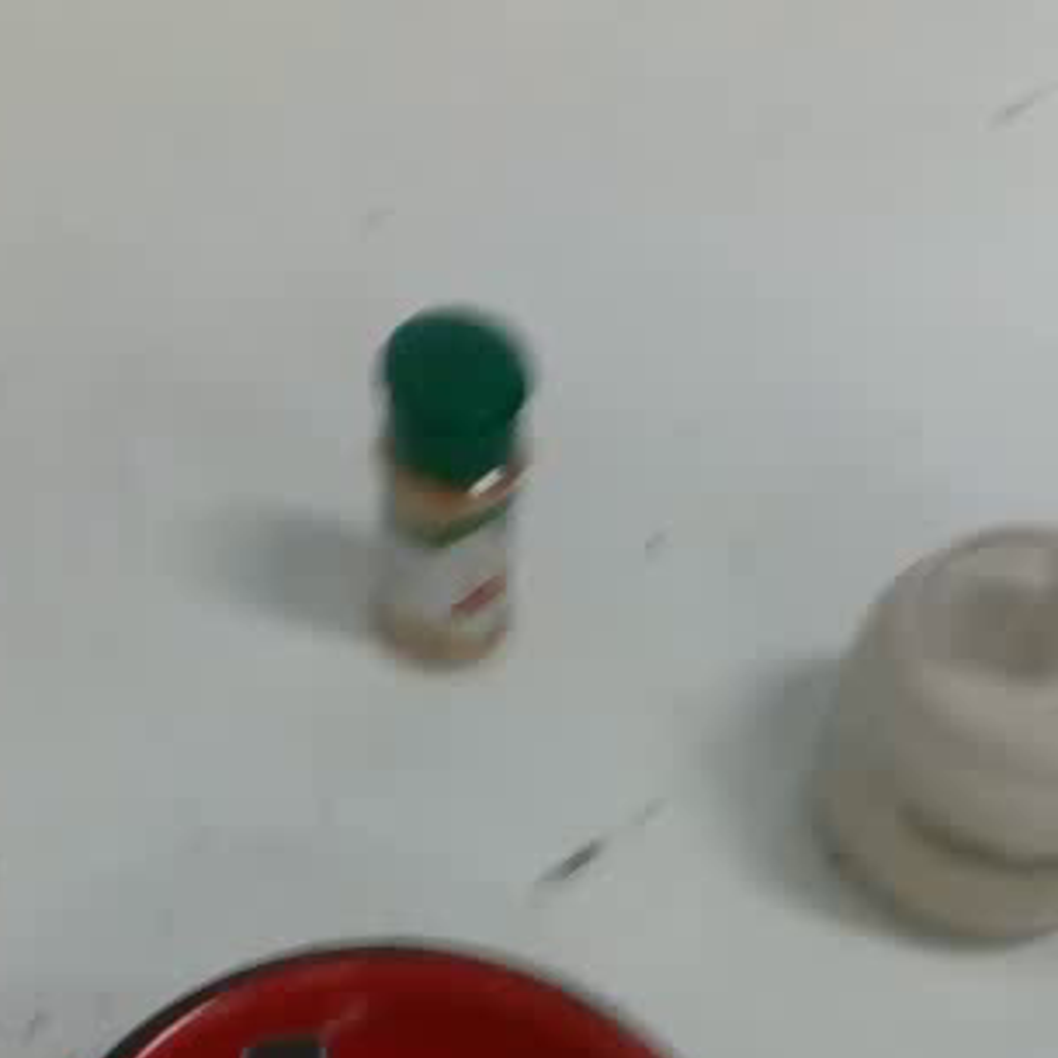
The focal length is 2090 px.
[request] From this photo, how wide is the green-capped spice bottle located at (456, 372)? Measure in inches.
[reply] 1.2
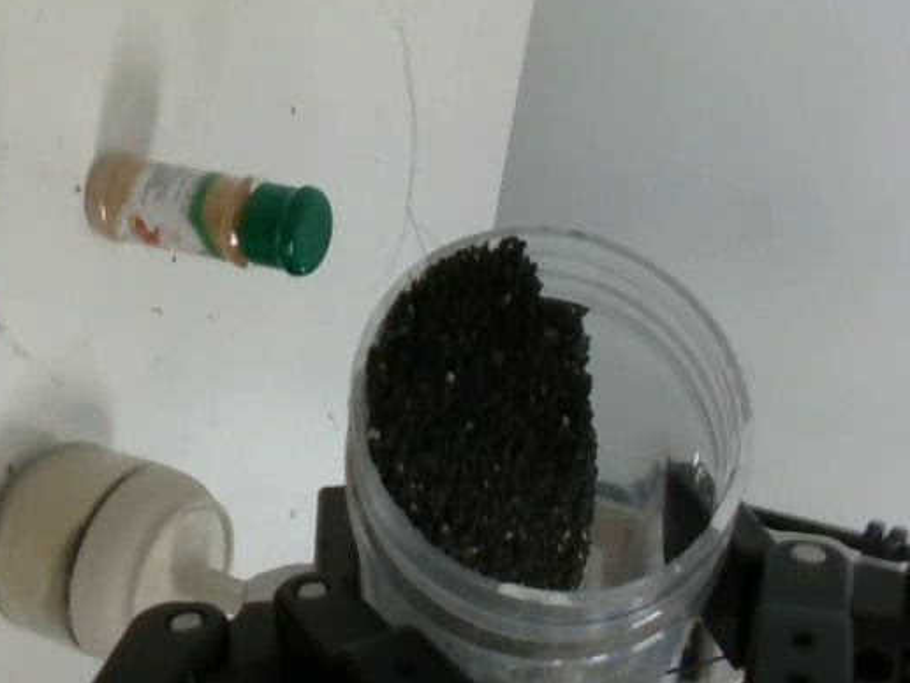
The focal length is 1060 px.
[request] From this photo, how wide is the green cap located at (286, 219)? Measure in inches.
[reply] 1.5
